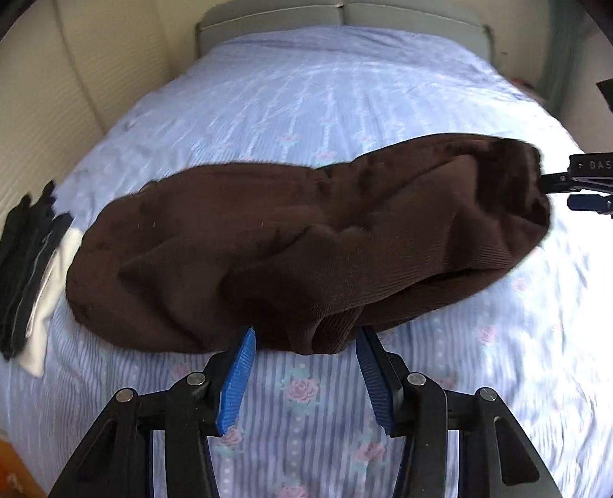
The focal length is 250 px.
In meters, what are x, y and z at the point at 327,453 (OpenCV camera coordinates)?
(0.012, 0.113, 0.107)

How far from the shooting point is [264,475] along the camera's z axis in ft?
0.328

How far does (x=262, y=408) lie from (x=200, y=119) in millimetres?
452

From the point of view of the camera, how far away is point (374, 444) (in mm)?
106

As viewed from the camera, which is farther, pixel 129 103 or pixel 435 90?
pixel 129 103

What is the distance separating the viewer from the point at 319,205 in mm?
188

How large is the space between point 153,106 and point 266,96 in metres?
0.449

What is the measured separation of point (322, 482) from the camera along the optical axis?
3.78 inches

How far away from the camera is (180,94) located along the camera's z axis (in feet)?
1.908

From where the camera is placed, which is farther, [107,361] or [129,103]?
[129,103]

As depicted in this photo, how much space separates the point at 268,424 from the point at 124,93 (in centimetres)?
189.4

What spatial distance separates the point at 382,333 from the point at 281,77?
1.874 feet

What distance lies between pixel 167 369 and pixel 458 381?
0.194 m

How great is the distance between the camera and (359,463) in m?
0.101

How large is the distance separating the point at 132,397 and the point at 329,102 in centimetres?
42.1

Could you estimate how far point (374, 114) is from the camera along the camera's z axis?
1.050 ft

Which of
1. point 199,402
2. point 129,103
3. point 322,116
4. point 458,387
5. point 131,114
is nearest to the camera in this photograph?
point 199,402

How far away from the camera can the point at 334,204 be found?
18.7cm

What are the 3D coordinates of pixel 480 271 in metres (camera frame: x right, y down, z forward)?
(0.114, 0.013, 0.137)

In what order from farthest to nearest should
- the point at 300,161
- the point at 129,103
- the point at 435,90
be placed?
the point at 129,103 → the point at 435,90 → the point at 300,161

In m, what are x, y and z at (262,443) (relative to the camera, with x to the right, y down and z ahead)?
(-0.026, 0.110, 0.111)

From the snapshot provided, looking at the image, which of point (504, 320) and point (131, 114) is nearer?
point (504, 320)

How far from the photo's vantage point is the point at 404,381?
6.9cm
